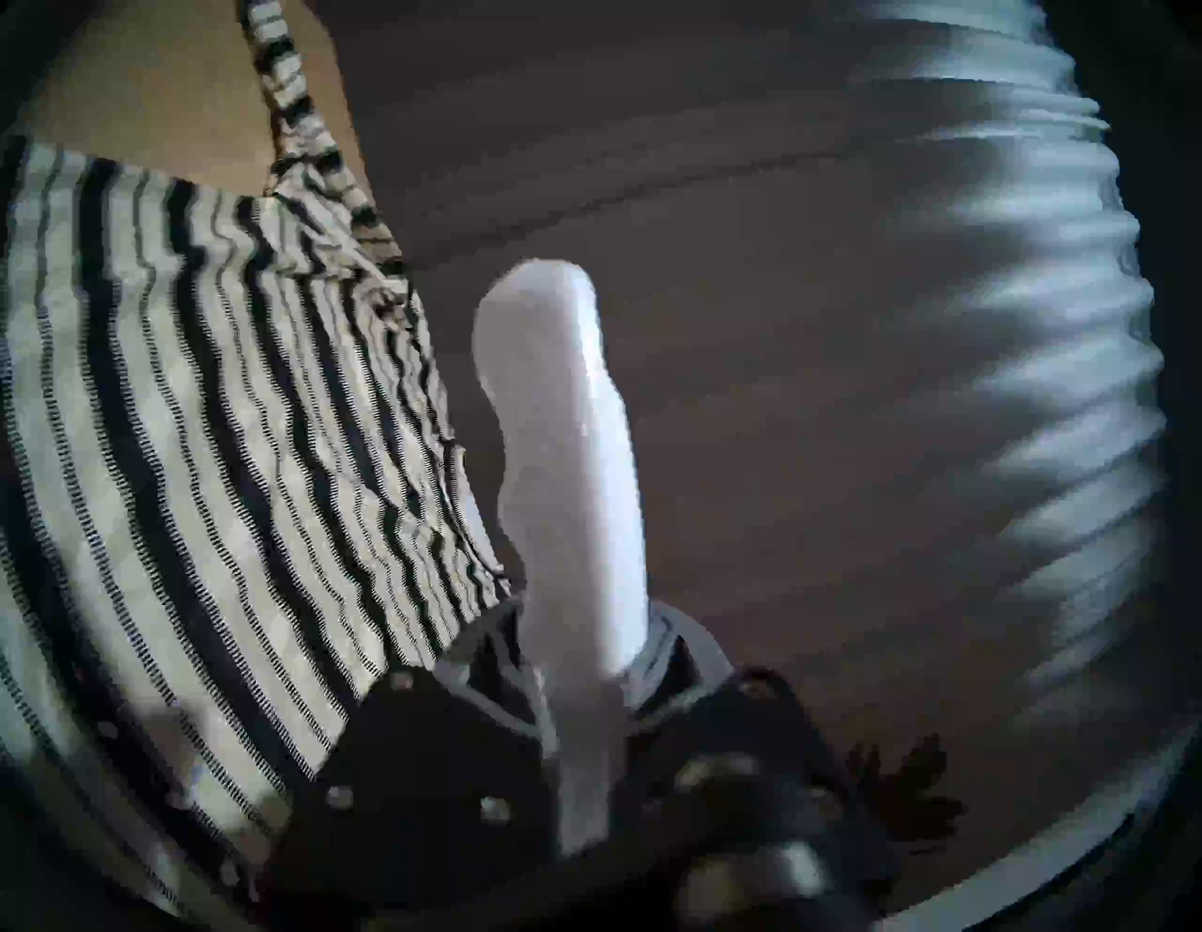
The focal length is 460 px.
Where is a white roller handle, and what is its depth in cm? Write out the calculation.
Pixel: (569, 512)
Endpoints: (522, 560), (643, 541)
Apparent size = √((643 − 522)² + (560 − 541)²) = 122 px
Real size ≈ 2.3 cm
Distance = focal length × real size / apparent size = 460 × 2.3 / 122 = 8.7 cm
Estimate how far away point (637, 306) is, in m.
1.039
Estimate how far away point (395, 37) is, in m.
0.874
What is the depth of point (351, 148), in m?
0.421
